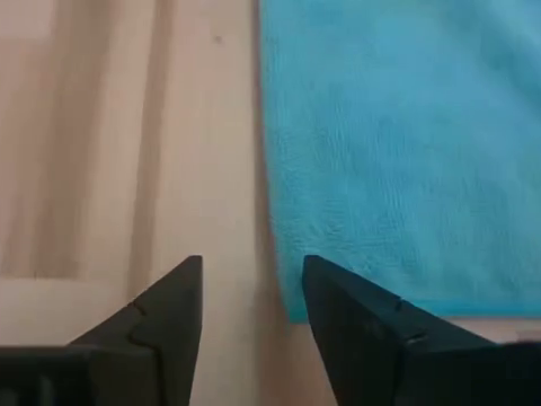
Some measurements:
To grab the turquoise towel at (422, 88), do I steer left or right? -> right
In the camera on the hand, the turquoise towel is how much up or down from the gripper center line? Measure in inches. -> up by 1.9 inches
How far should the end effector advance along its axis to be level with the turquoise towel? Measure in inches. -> ~2.6 inches
